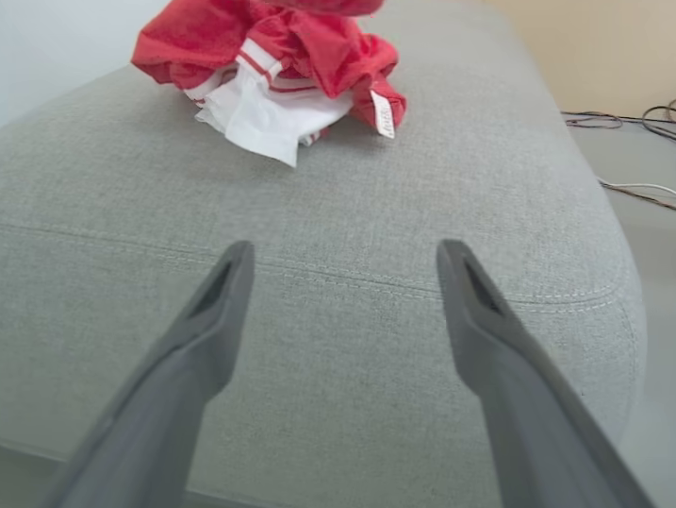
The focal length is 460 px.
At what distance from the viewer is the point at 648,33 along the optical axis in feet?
3.789

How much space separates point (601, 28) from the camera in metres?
1.169

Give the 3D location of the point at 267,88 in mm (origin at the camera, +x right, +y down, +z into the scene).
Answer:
(-46, -109, 299)

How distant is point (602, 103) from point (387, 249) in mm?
1298

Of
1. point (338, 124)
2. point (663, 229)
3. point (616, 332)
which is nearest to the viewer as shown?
point (616, 332)

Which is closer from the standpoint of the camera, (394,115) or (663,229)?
(394,115)

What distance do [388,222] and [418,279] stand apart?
0.042 metres

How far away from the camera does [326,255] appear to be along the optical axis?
0.273 m

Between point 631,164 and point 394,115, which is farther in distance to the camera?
point 631,164

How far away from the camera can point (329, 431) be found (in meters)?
0.283

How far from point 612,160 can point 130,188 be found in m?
1.133

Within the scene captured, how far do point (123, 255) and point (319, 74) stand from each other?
0.550 ft

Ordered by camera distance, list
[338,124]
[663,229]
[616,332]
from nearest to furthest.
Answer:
[616,332]
[338,124]
[663,229]

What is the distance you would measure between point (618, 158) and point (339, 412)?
1110 millimetres

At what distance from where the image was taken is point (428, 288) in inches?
10.36

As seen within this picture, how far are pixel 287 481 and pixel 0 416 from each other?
0.733 feet

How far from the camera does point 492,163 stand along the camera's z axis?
32.7 centimetres

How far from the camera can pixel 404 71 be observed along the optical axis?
0.444 metres

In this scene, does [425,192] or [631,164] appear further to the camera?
[631,164]

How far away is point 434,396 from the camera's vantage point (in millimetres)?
263

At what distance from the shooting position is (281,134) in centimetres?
29.7

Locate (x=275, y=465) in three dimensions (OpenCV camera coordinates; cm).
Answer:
(-4.1, 14.1, 30.6)

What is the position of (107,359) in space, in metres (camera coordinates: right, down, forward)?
(-0.145, 0.066, 0.289)
